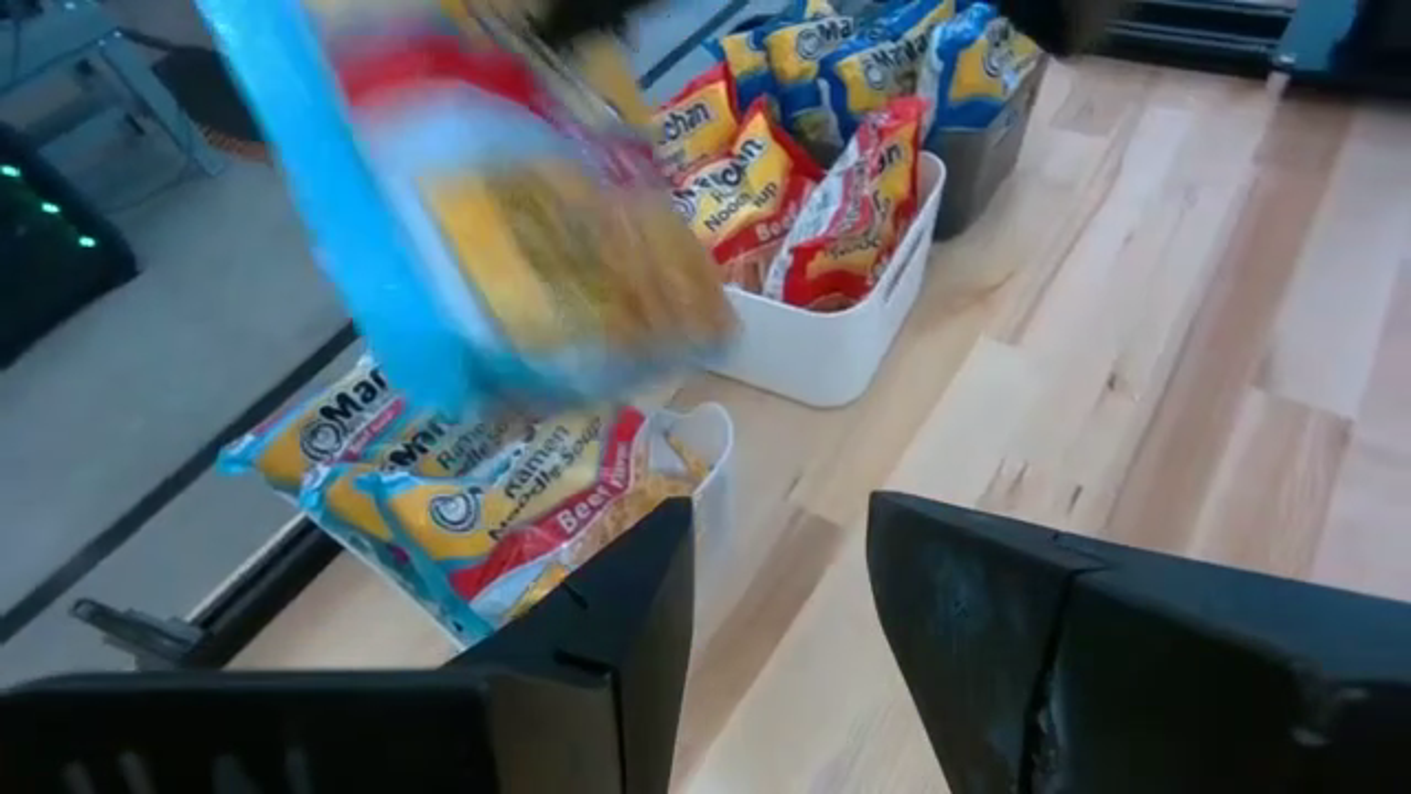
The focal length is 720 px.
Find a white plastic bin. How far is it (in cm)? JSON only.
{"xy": [805, 353], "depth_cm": 36.8}
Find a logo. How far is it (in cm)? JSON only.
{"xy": [453, 508], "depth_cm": 28.2}
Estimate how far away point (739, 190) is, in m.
0.396
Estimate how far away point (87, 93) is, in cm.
213.3
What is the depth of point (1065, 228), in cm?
45.5
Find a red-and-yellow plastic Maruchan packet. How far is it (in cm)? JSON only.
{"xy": [860, 210], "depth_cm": 35.5}
